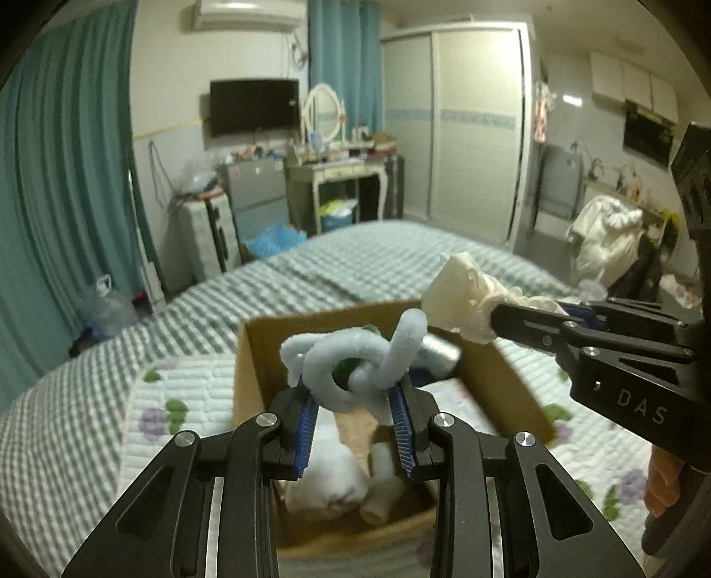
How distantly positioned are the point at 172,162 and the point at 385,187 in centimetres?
172.2

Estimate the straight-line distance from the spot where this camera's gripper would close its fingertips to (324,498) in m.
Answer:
0.107

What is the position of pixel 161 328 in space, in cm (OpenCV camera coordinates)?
(-29.1, 4.4, 34.1)

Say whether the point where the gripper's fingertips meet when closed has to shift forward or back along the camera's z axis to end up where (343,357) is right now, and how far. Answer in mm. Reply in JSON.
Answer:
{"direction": "back", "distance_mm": 36}

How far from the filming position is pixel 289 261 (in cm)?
53.2

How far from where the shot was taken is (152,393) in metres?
0.253

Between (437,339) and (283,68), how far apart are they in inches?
91.90

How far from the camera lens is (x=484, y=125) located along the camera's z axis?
1.687 m

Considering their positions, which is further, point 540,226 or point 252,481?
point 540,226

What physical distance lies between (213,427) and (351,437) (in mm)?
145

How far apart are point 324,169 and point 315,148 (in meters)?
0.308

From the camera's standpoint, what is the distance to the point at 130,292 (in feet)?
4.965

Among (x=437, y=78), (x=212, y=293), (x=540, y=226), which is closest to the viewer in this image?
(x=212, y=293)

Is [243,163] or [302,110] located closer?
[243,163]

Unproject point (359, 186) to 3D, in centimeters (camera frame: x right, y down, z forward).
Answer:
(6.3, -103.8, 239.8)

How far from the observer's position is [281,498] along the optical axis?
0.564ft

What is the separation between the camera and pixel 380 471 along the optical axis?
0.681 ft

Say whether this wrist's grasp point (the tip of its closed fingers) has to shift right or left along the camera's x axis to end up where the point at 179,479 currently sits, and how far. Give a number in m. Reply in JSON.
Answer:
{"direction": "left", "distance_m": 0.043}

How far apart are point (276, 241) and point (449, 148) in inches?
66.84

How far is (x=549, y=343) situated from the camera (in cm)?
9.3

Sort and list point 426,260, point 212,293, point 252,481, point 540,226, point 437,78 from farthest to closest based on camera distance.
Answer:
1. point 540,226
2. point 437,78
3. point 426,260
4. point 212,293
5. point 252,481

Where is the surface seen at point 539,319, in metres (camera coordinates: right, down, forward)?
(0.083, 0.009, 0.102)

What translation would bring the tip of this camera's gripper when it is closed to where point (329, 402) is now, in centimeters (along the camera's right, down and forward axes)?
(-0.9, 0.4, -3.3)

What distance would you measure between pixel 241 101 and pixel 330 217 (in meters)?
1.132

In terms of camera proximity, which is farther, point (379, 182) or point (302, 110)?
point (379, 182)

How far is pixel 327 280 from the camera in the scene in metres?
0.471

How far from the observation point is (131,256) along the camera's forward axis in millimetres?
1426
